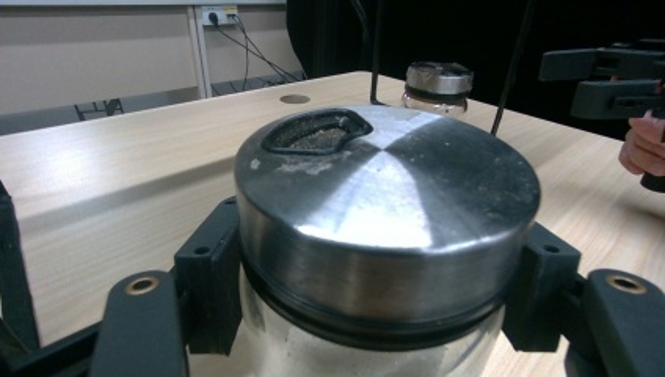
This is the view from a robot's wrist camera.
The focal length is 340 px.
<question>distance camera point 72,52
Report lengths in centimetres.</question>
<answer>Looks like 126.1 cm.</answer>
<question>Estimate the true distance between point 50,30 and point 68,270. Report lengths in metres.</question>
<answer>That's roughly 1.404 m.</answer>
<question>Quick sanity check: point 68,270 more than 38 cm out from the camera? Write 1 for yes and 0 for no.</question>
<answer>0</answer>
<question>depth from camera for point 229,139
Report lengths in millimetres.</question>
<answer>Roughly 437 mm.</answer>
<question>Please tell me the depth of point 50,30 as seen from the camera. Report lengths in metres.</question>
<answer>I'd say 1.197 m.</answer>
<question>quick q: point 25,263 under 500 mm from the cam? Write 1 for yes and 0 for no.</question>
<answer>1</answer>
